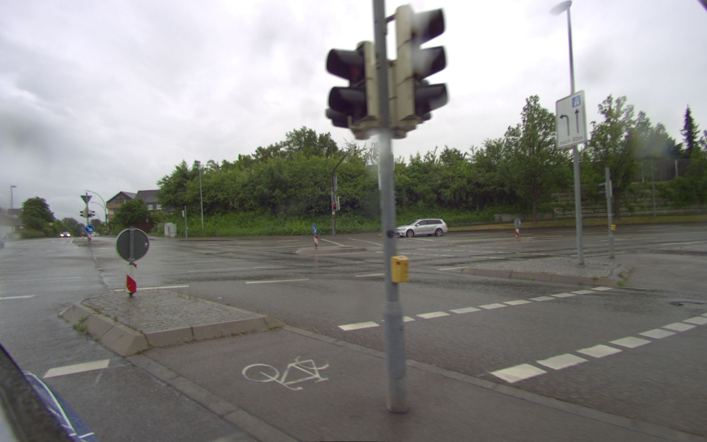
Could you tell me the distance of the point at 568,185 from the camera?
4270 centimetres

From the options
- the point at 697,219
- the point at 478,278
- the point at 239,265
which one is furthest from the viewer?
the point at 697,219

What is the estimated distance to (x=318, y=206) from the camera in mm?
38976

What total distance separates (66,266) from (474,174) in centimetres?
3566

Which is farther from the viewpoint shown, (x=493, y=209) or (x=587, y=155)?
(x=493, y=209)

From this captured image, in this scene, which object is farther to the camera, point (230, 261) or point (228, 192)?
point (228, 192)

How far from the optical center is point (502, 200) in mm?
42314

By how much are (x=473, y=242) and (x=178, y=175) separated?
40993mm

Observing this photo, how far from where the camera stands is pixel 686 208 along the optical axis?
147 feet

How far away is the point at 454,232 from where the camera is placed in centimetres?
3358

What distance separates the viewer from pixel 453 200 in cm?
4103

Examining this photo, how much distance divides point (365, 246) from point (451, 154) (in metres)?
27.2

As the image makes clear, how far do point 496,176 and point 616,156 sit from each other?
1257 centimetres

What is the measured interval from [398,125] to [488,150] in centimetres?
4318

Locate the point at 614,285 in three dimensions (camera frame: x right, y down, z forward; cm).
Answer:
(598, 144, 825)

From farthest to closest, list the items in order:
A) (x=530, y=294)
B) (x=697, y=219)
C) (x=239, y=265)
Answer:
(x=697, y=219) → (x=530, y=294) → (x=239, y=265)

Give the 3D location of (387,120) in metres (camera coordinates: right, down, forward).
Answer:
(0.30, -0.73, 2.79)

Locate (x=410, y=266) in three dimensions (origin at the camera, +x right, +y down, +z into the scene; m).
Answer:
(2.11, 1.54, 12.40)

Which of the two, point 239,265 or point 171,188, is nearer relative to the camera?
point 239,265

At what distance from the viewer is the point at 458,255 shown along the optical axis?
597 inches

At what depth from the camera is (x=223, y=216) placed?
42.5 meters

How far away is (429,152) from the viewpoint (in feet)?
138

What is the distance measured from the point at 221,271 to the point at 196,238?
23608mm
